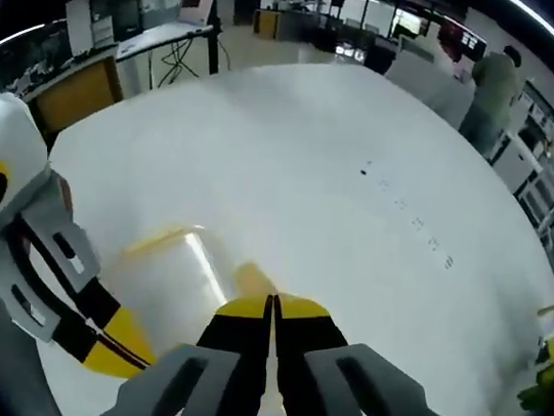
is the camera less than 50 cm away from pixel (x=253, y=287)
(Y/N)
Y
Which is farther from the spot the photo was taken from, pixel (x=223, y=60) or pixel (x=340, y=284)?
Between pixel (x=340, y=284) and pixel (x=223, y=60), the one that lies farther from the camera is pixel (x=223, y=60).
I'd like to know which is nearer the camera: pixel (x=102, y=325) or pixel (x=258, y=23).
Comparing pixel (x=102, y=325) with pixel (x=258, y=23), the nearer to the camera is pixel (x=102, y=325).
Do you think pixel (x=358, y=43) or pixel (x=325, y=224) is closer to the camera?
Pixel (x=358, y=43) and pixel (x=325, y=224) differ in depth, and the closer of them is pixel (x=325, y=224).
Find the distance between pixel (x=340, y=284) and pixel (x=258, y=23). Report lengths in cm. A rough figure will do.
Between pixel (x=340, y=284) and pixel (x=258, y=23), the distance is 568 cm.
Can you measure pixel (x=358, y=43) to pixel (x=325, y=224)? Report lengths in cm. A rough figure will do.
Taking depth into account, pixel (x=358, y=43) and pixel (x=325, y=224) are 488 cm apart.
